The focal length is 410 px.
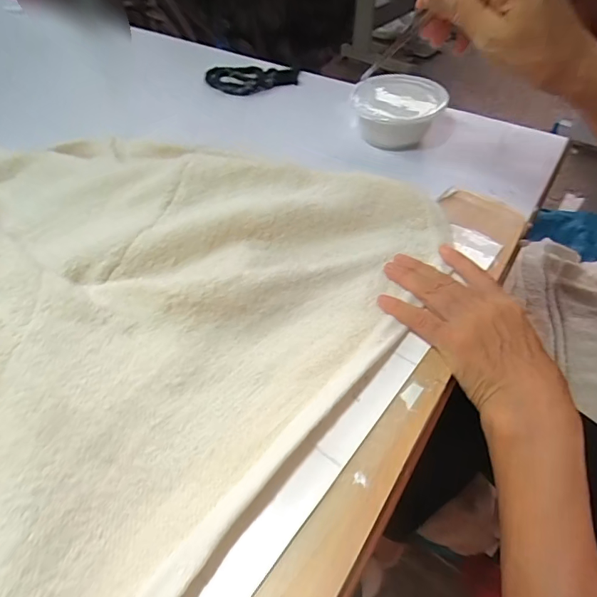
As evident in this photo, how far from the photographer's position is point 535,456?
0.261m

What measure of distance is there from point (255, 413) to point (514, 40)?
309 millimetres

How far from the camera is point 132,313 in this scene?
32.7 cm

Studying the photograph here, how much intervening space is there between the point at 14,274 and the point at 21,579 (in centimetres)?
21.4

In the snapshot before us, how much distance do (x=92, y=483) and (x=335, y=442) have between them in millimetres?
154

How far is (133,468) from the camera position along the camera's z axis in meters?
0.260

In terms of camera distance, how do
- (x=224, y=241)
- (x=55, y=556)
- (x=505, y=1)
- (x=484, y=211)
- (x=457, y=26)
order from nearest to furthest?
(x=55, y=556), (x=505, y=1), (x=457, y=26), (x=224, y=241), (x=484, y=211)

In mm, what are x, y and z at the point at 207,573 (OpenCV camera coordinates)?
(-51, 155, 231)

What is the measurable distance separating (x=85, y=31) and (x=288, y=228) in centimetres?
56.8

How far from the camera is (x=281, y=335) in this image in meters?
0.328

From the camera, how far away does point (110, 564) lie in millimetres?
229

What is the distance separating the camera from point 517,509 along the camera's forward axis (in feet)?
0.845

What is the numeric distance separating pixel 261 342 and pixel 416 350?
122 mm

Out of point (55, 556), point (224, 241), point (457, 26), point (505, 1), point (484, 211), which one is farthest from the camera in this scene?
point (484, 211)

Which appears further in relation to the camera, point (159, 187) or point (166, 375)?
point (159, 187)

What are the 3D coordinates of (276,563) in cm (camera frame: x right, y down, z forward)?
(-1.2, 15.2, 23.6)

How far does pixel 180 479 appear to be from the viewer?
0.849ft

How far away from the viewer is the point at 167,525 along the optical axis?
243mm

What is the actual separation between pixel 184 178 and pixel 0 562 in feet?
1.099

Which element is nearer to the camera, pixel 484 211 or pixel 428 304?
pixel 428 304

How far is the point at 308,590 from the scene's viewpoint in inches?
8.93

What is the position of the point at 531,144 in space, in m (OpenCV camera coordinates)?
(0.302, -0.199, 0.532)

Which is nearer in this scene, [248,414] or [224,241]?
[248,414]
